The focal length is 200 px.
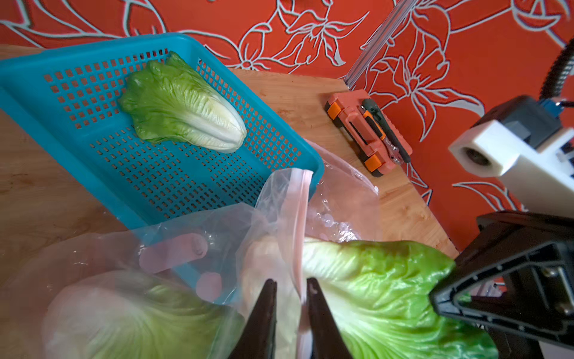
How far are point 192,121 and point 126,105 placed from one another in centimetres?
9.5

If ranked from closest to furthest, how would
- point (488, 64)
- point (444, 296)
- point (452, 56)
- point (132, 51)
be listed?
1. point (444, 296)
2. point (132, 51)
3. point (488, 64)
4. point (452, 56)

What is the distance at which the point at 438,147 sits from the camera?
654 mm

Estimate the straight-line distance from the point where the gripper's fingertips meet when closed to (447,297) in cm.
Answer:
13.3

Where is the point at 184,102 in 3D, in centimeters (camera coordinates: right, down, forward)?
(-16.9, -10.7, 32.2)

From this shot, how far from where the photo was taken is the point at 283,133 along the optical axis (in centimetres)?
36.0

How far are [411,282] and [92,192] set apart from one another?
294mm

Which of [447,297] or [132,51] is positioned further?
[132,51]

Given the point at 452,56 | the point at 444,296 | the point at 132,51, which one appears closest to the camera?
the point at 444,296

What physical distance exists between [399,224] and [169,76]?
59.2 cm

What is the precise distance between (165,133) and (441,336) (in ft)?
1.316

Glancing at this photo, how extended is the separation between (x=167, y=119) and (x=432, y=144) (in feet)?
2.458

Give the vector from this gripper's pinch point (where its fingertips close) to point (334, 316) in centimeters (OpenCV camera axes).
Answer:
(3.0, 4.2, 4.3)

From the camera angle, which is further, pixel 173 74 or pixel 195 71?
pixel 195 71

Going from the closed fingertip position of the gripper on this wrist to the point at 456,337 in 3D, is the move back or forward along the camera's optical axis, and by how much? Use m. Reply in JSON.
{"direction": "forward", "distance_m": 0.056}

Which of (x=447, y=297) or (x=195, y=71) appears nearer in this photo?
(x=447, y=297)

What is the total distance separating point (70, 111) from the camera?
0.277 m

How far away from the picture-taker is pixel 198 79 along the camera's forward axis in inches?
13.70

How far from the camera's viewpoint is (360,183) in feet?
1.770

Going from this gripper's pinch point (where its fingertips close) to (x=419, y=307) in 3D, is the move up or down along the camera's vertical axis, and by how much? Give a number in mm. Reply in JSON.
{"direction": "down", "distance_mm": 44}

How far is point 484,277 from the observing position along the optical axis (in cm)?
14.4

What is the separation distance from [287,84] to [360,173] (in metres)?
0.331

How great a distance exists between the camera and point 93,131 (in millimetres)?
311

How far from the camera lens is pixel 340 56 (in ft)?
2.347

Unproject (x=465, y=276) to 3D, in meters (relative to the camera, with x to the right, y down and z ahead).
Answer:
(0.126, 0.070, 0.145)

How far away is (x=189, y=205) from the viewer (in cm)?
32.2

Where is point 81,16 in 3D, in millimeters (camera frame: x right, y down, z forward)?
(-360, -252, 344)
